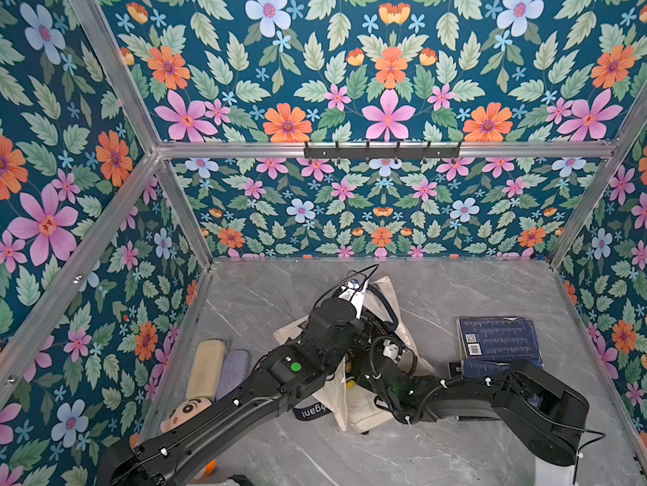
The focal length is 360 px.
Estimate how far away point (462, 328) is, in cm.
99.9
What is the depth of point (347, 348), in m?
0.62
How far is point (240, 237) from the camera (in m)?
1.19
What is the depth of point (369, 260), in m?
1.25
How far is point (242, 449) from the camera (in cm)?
84.4
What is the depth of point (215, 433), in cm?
45.1
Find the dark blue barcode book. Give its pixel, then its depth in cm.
(505, 338), 97.2 cm
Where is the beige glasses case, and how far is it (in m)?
(209, 360), 0.954 m
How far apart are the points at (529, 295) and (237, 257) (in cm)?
97.0
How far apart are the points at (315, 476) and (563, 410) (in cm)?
54.7
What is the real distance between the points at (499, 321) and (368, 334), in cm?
50.5
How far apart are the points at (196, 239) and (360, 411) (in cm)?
75.2
